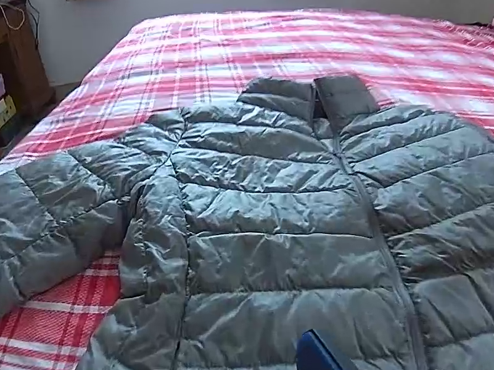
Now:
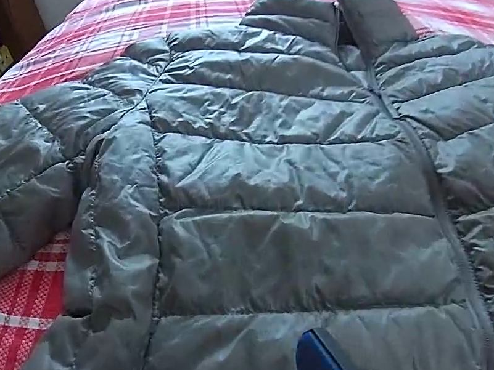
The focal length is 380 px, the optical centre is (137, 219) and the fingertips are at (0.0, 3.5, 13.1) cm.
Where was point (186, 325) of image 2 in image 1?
[207, 299]
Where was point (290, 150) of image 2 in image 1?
[272, 196]
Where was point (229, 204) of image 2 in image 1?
[232, 229]
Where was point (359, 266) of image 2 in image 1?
[315, 264]
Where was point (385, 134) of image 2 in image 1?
[340, 185]
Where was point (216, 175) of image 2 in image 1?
[223, 211]
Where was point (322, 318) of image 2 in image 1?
[292, 294]
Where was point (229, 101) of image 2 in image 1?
[230, 163]
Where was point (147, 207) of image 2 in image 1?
[179, 229]
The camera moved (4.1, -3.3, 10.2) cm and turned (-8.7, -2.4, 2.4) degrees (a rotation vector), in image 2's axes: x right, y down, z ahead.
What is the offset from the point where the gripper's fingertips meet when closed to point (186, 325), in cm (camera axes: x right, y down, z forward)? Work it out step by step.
Same point in image 1: (207, 299)
Lens distortion: small
Without the rotation = (207, 299) rotated by (8.7, 2.4, -2.4) degrees = (224, 237)
Disparity in y = 237 - 325 = -88 px
Pixels from centre = 237 - 219 = 18 px
Depth = (focal length × move down - pixels from centre × move ahead) / disparity = (380 × (-3.3) - 18 × 10.2) / (-88) = (-1254 - 183.6) / (-88) = -1437.6 / (-88) = 16.3 cm
Right of the camera ≈ 2.2 cm
Down from the camera ≈ 4.7 cm
From the fingertips = (right, down, depth) - fingertips = (2.2, 4.7, 16.3) - (0.0, 3.5, 13.1) = (2.2, 1.2, 3.2) cm
Would the fingertips close on that exact spot? no
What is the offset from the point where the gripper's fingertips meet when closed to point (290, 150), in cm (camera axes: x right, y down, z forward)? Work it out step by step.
Same point in image 1: (272, 196)
Lens distortion: too large to triangulate
Depth by eye ≈ 21.9 cm
Right of the camera ≈ 9.5 cm
Down from the camera ≈ -4.3 cm
From the fingertips = (right, down, depth) - fingertips = (9.5, -4.3, 21.9) - (0.0, 3.5, 13.1) = (9.5, -7.8, 8.8) cm
Would the fingertips close on that exact spot? no
